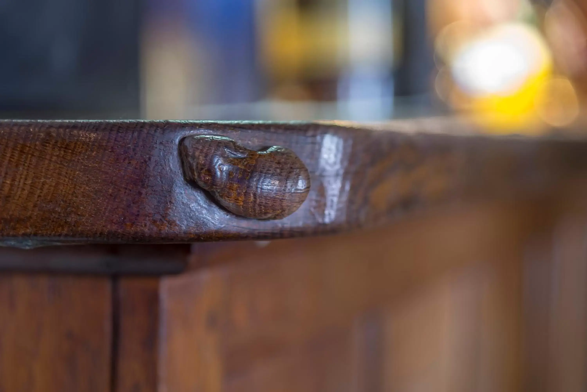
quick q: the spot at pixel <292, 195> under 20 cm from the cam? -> No
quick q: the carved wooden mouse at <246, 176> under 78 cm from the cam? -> Yes
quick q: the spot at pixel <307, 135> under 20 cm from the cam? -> No
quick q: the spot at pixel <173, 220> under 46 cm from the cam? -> Yes
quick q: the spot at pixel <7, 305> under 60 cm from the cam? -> Yes
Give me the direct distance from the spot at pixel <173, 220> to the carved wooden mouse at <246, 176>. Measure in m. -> 0.030
